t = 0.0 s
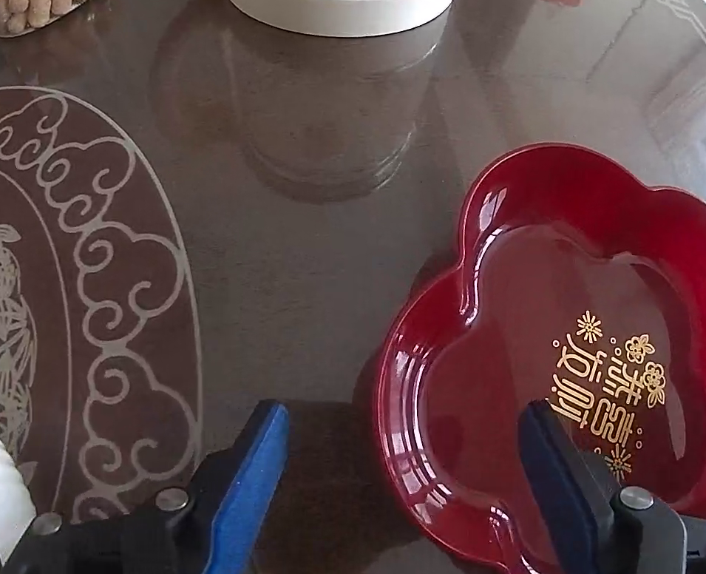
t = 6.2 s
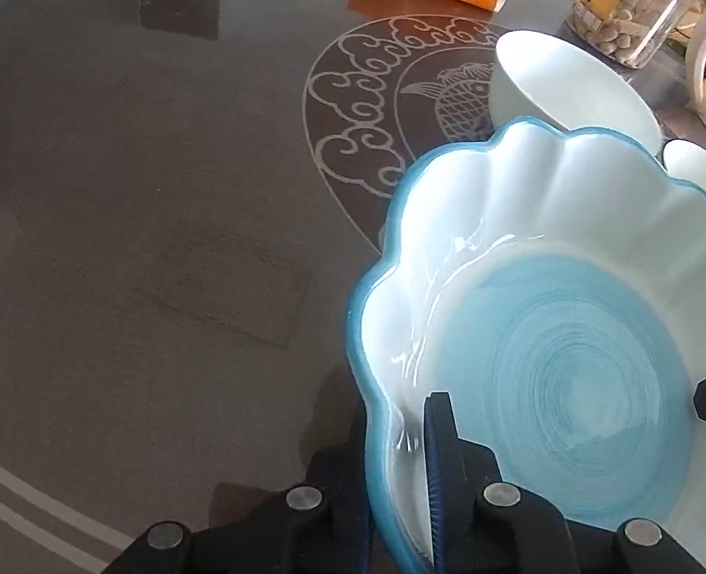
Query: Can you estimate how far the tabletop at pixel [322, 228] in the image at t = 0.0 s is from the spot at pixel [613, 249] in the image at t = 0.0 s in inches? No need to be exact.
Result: Estimated: 5 inches.
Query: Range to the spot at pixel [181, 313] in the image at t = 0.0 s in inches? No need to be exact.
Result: 6 inches.
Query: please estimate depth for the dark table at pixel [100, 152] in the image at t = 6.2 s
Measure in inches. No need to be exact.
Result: About 8 inches.
